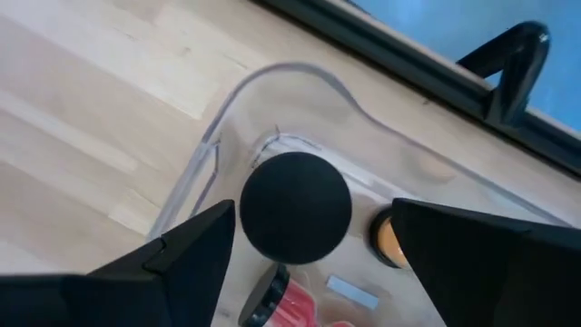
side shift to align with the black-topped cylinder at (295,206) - 0.8 cm to the left.
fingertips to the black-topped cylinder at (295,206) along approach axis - 0.6 cm.
